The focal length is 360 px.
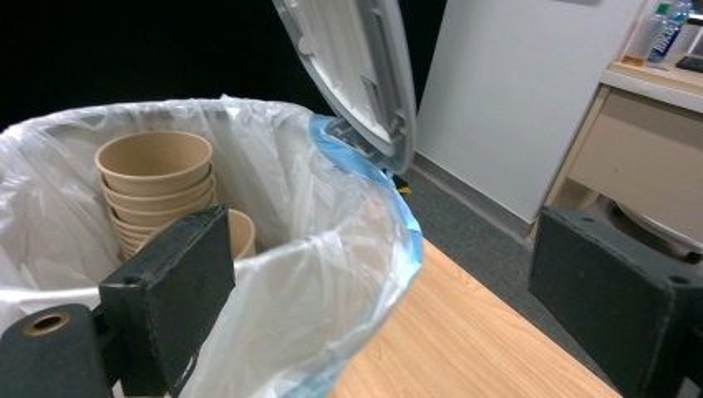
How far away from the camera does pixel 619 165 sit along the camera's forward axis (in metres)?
1.215

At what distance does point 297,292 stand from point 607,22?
4.537 ft

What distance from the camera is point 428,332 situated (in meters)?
0.415

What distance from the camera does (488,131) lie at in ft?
5.088

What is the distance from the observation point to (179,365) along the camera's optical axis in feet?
0.223

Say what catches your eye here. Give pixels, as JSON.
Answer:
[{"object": "clear liner bag", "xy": [332, 274]}]

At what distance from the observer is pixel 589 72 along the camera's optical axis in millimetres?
1187

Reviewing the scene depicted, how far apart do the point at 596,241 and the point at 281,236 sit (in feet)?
0.869

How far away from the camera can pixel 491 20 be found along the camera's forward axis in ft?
4.531

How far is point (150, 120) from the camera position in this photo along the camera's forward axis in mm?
274

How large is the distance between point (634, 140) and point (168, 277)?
4.808 feet

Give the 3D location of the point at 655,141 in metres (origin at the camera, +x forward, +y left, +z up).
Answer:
(1.113, -0.951, 0.178)

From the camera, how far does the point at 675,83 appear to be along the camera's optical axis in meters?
1.022

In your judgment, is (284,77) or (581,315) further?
(284,77)

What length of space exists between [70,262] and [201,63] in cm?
85.2

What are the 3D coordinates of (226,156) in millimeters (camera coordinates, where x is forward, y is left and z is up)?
(294, 101, 34)

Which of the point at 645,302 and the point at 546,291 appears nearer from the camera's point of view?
the point at 645,302

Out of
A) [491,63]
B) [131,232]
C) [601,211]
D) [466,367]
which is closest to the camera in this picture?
[131,232]
